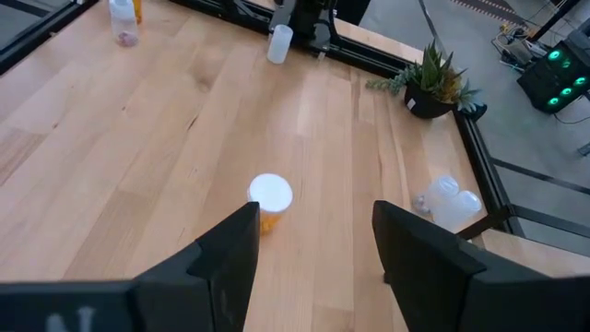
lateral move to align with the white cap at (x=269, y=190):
left by 1.4 in
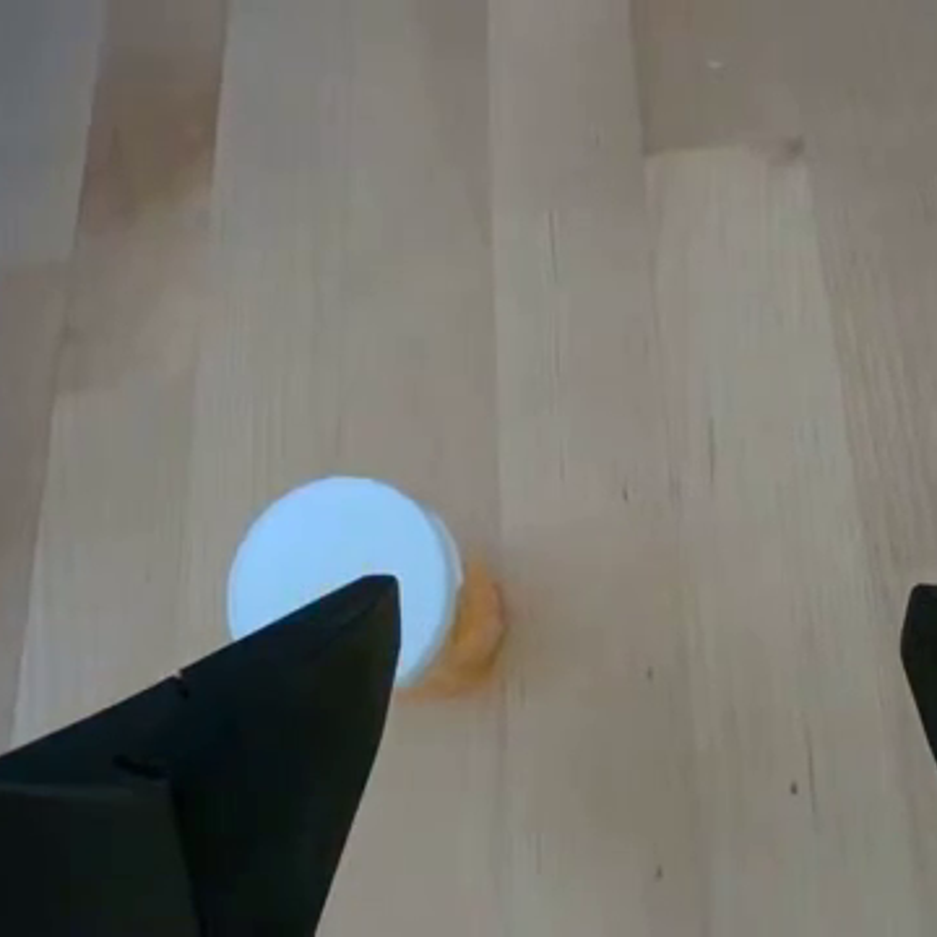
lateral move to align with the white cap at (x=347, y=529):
left by 2.2 in
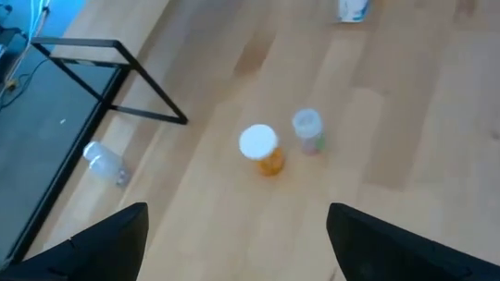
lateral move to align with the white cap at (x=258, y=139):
right by 1.9 in
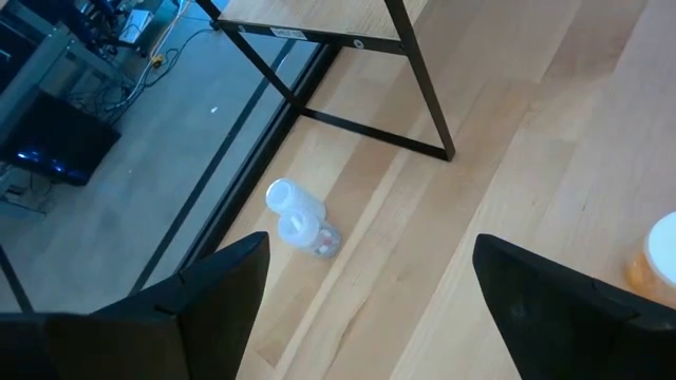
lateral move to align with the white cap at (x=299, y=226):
left by 1.8 in
